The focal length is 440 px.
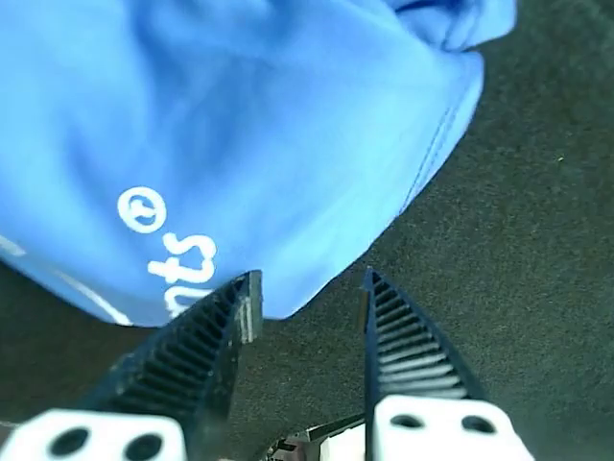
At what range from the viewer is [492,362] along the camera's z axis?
21.0 centimetres

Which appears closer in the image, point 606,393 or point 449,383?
point 449,383

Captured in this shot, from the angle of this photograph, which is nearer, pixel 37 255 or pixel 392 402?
pixel 392 402

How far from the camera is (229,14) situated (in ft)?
0.425

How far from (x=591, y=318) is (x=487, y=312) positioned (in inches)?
1.97

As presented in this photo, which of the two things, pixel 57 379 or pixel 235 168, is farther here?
pixel 57 379

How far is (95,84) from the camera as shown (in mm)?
135

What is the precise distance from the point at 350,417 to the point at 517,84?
0.568ft

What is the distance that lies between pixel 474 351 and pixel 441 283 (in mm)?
46

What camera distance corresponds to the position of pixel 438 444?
0.238 ft

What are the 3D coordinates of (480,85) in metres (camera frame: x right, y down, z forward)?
(0.060, -0.045, 0.143)

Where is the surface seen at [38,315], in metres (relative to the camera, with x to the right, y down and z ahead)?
(-0.108, 0.038, 0.184)

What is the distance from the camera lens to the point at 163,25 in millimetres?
133

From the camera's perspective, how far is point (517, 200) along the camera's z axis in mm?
166

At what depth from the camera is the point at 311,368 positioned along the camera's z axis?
20.7cm

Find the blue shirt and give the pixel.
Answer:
(240, 125)

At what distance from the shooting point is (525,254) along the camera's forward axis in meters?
0.179
